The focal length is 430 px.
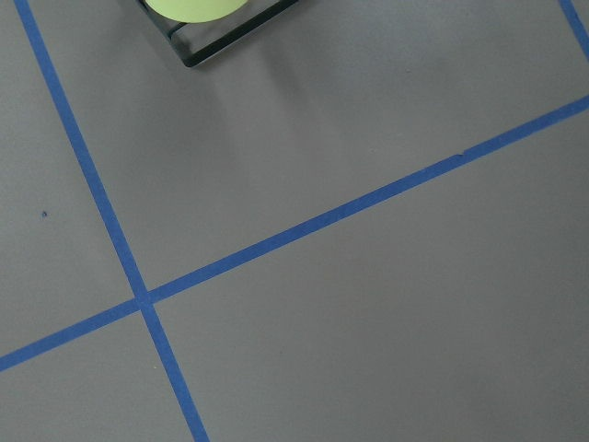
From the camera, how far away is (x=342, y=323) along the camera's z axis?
330 mm

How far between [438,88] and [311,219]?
147 millimetres

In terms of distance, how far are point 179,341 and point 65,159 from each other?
168 mm

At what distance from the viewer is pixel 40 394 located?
32.2 centimetres

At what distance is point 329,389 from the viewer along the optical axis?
1.071ft

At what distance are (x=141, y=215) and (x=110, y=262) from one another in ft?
0.14

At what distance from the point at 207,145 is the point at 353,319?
0.18 metres

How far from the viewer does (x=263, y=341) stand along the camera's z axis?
32.8cm

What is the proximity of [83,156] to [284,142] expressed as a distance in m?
0.16

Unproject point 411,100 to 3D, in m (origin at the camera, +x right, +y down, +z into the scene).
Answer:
(0.094, -0.098, 0.343)

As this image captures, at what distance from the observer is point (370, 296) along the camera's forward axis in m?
0.33

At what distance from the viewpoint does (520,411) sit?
1.074 ft

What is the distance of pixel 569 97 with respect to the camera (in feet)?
1.13

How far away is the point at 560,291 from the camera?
0.33 metres

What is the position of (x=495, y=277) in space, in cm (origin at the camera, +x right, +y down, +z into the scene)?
(15.7, 4.3, 33.4)

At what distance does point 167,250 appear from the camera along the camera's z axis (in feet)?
1.09

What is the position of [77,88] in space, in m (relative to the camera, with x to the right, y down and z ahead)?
(-0.172, -0.107, 0.339)

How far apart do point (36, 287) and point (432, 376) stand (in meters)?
0.31
